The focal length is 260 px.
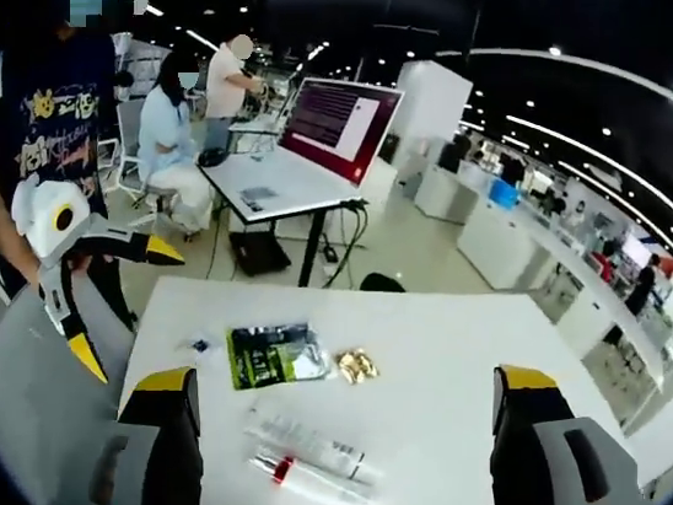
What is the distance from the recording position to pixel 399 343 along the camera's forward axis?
47.0cm

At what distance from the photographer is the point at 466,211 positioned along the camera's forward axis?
11.573ft

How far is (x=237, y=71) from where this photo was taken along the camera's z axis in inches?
62.49

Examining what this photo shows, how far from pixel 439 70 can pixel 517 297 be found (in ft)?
14.27

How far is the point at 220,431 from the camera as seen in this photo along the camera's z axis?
24.9 centimetres

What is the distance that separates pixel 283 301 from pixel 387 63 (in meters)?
5.49

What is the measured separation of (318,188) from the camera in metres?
0.51

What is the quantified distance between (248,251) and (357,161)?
4.383 feet

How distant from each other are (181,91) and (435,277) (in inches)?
95.27

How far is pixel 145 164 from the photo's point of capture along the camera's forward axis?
1.18 metres

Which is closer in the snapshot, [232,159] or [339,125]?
[339,125]

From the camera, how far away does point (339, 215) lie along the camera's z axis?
2056mm

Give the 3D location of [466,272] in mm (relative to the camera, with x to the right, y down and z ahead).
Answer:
(1347, 200, 2467)

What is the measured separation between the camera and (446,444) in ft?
0.97

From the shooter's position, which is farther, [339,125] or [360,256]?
[360,256]

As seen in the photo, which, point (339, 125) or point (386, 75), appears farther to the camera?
point (386, 75)

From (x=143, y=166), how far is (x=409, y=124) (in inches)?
153.24

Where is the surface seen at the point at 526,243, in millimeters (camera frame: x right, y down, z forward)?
(1816, -94, 2013)

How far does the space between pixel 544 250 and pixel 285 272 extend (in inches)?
102.66

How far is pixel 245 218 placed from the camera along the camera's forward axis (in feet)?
1.26

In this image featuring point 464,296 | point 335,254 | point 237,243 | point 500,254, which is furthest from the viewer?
point 500,254

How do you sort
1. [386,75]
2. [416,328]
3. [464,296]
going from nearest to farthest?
1. [416,328]
2. [464,296]
3. [386,75]

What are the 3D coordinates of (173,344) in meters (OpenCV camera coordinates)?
(-0.256, 0.142, 0.330)
